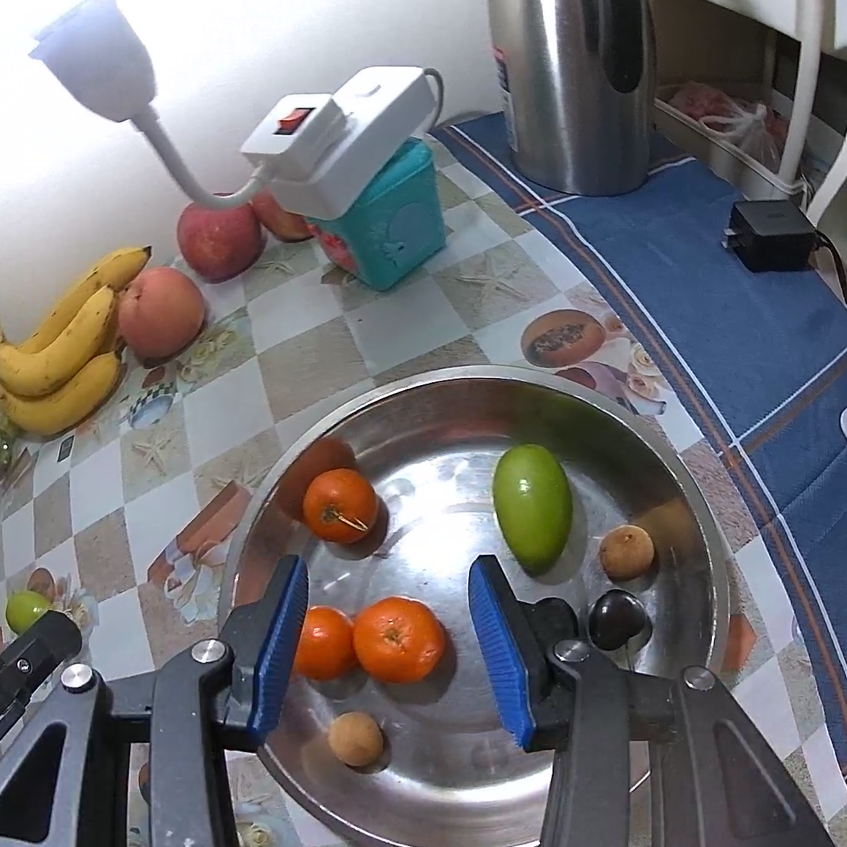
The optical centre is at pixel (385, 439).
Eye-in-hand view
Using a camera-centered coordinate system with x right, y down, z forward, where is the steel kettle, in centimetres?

(13.6, -23.4, 25.1)

